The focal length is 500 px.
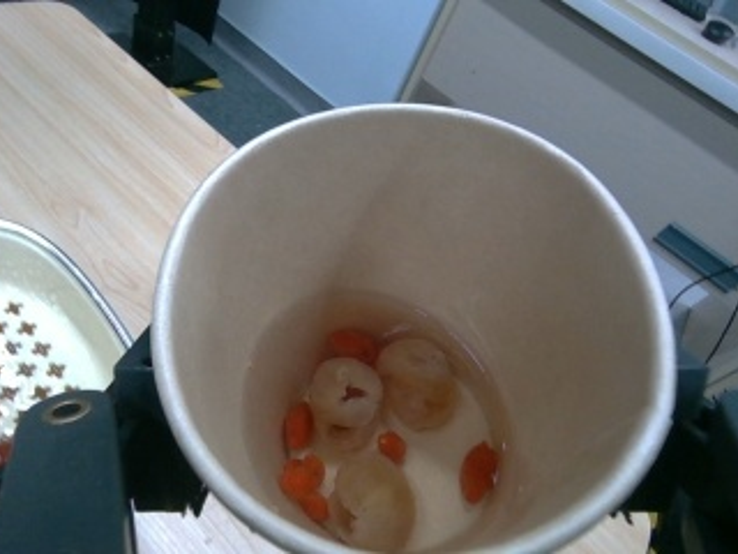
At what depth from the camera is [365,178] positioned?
0.327 feet

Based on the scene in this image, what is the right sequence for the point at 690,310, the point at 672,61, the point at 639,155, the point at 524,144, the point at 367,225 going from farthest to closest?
the point at 690,310 > the point at 639,155 > the point at 672,61 > the point at 367,225 > the point at 524,144

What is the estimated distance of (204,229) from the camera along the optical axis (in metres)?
0.077

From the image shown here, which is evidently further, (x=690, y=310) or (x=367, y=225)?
(x=690, y=310)

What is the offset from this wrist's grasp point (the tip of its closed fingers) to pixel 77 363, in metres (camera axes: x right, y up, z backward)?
(-0.130, -0.031, -0.098)

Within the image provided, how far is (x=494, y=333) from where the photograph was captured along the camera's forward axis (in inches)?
4.61

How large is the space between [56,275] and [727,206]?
1.361 m

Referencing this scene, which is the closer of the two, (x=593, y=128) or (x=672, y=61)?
(x=672, y=61)

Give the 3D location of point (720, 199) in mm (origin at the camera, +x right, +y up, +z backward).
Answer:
(798, 176, -1176)

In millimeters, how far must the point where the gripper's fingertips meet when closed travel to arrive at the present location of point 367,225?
18

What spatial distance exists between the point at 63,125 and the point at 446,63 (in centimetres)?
118.7

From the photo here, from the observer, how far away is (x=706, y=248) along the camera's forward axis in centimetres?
123.9

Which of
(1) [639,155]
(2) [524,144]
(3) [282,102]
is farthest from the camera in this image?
(3) [282,102]

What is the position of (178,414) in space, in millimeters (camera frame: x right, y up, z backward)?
(-23, -17, -60)

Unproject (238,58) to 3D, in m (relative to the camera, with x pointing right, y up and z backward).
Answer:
(-0.471, 0.786, -1.776)

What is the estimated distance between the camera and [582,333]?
0.286 ft

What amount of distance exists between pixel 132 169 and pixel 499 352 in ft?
1.369

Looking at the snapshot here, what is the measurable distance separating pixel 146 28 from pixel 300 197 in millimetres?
1694

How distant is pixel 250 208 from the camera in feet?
0.286

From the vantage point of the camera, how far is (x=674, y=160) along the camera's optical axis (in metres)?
1.193

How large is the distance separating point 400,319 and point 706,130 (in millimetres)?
1278

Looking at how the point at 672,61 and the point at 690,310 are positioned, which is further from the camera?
the point at 690,310

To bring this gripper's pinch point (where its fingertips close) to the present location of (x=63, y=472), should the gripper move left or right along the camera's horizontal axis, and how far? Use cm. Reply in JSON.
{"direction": "left", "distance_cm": 3.7}

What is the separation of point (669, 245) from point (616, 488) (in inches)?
55.95

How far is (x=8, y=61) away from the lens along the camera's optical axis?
464 millimetres

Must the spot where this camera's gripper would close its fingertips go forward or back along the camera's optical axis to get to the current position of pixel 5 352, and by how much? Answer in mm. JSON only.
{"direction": "forward", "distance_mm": 90}

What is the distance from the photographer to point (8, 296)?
217 millimetres
